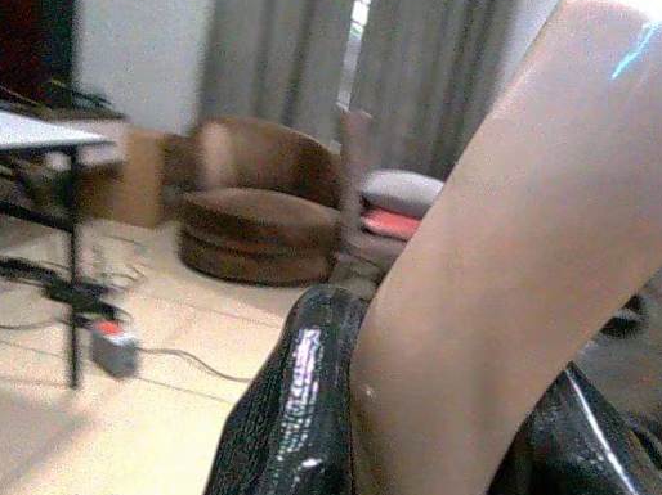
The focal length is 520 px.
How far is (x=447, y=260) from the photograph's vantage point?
0.192 feet

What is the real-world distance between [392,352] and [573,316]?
0.02 meters

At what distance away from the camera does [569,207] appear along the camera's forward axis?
0.176 ft

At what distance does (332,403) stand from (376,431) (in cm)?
1.0

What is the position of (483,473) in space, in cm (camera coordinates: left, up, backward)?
(-1.9, -2.8, -6.1)

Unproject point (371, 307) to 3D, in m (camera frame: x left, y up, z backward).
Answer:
(-0.005, -0.008, -0.068)

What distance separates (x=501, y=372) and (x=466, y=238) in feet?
0.05

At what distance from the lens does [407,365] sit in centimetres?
6.0

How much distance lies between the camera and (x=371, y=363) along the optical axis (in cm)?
6.4

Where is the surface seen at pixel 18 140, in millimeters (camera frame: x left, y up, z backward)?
(567, 194, -981)

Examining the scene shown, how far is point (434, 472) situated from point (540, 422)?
14 millimetres

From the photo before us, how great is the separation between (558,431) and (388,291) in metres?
0.03

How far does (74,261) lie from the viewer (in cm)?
119.4

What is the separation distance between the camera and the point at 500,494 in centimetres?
6.1

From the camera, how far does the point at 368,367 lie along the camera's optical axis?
0.06 m

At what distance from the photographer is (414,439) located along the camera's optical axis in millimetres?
62

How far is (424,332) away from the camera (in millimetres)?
59
